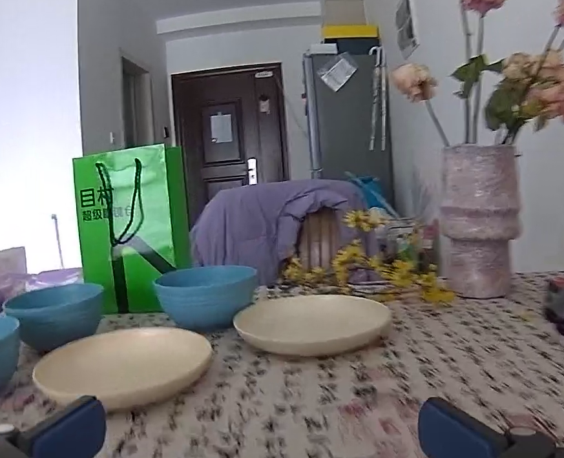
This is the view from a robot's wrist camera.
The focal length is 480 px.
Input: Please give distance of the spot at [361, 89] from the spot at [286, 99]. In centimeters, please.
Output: about 193.5 cm
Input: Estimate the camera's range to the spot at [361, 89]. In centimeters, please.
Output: about 331.2 cm
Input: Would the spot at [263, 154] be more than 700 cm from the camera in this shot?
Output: no
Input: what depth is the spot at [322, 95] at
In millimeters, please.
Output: about 3364 mm
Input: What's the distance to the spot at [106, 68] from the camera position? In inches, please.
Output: about 134.4 in
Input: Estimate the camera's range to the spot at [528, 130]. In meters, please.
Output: about 1.237 m
